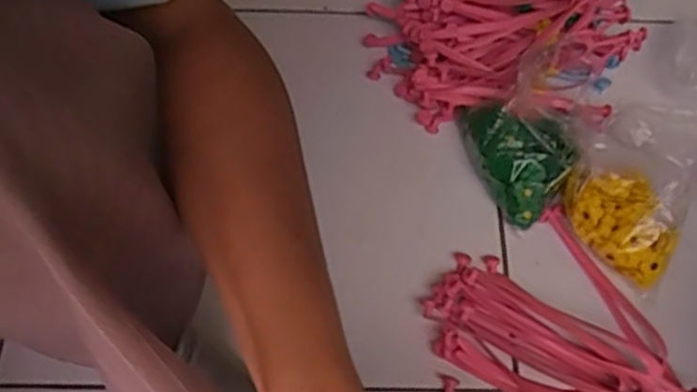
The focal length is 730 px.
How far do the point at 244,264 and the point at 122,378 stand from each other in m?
0.057

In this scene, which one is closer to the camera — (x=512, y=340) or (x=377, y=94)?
(x=512, y=340)

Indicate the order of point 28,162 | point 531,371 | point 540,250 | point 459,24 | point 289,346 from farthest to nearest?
point 459,24 → point 540,250 → point 531,371 → point 289,346 → point 28,162

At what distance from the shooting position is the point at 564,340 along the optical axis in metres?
0.558

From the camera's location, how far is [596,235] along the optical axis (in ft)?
1.921

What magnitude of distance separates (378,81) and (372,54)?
3.0 centimetres

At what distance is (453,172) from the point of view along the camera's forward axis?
2.153ft

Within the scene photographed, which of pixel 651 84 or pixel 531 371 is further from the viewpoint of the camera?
pixel 651 84

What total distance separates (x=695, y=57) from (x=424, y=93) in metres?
0.268

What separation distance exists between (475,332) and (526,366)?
4.5 cm

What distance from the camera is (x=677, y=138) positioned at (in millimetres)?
562

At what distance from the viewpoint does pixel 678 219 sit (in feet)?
1.906

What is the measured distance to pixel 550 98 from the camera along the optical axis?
0.652 m

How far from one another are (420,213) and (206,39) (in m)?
0.377

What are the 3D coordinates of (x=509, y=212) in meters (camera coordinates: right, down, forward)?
(0.138, 0.014, 0.624)

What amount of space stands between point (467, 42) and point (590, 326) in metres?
0.283

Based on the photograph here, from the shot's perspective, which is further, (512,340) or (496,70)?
(496,70)

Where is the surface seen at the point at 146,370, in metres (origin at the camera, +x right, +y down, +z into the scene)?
(-0.070, 0.060, 0.258)

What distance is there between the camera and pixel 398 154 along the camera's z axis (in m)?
0.680

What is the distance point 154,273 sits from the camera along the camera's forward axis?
0.286 metres

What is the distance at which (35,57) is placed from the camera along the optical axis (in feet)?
0.676

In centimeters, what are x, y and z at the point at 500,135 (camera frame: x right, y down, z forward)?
(13.0, -5.2, 62.2)

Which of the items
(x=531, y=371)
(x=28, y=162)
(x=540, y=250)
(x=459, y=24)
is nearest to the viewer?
(x=28, y=162)
